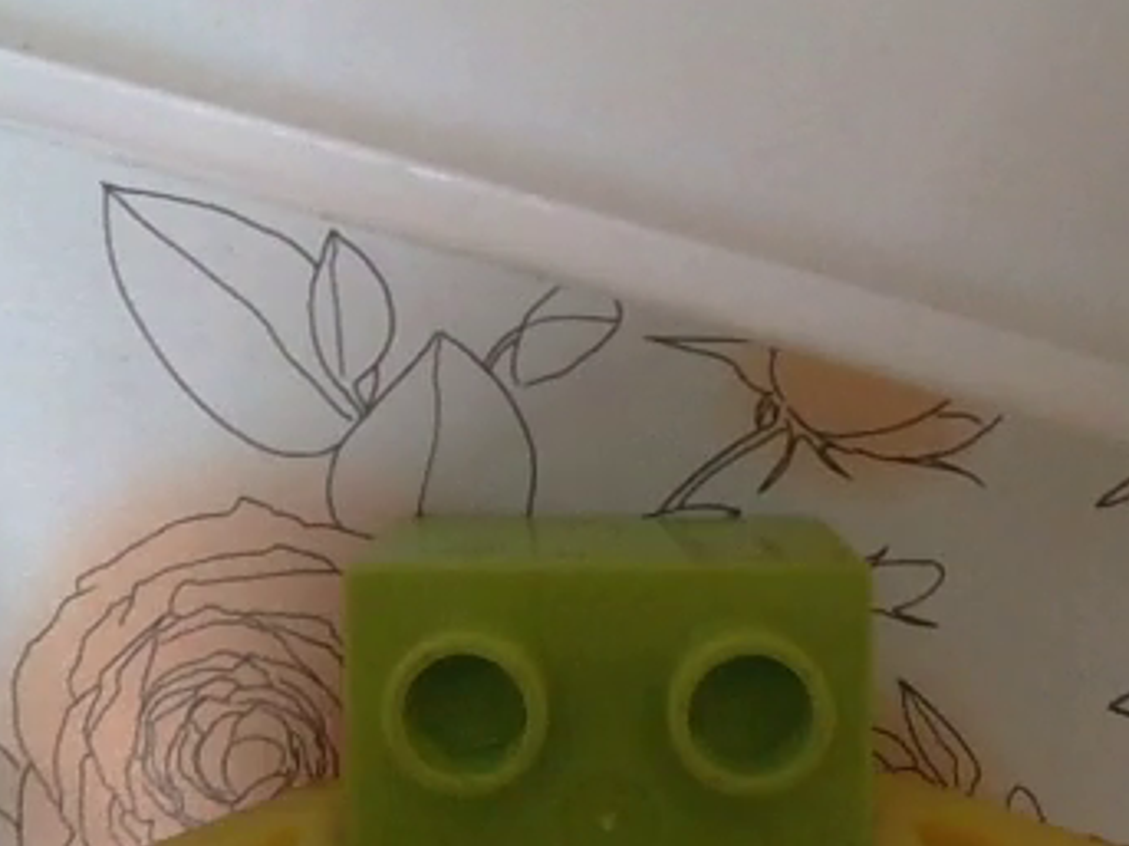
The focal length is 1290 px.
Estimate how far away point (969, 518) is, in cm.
9.5
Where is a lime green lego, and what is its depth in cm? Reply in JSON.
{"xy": [610, 814], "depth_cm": 7.7}
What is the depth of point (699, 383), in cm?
9.5
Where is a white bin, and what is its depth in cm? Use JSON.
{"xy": [966, 80], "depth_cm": 5.3}
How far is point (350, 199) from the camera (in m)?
0.064
